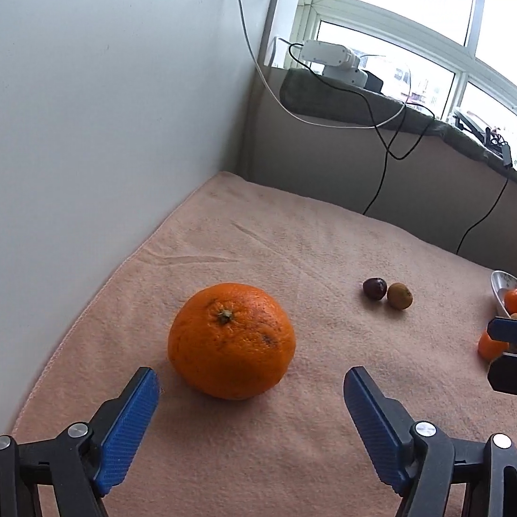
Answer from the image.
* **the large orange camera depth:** 5.7 in.
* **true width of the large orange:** 2.7 in.
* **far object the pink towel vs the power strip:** The power strip.
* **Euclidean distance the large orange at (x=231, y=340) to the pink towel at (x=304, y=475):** 3.4 in.
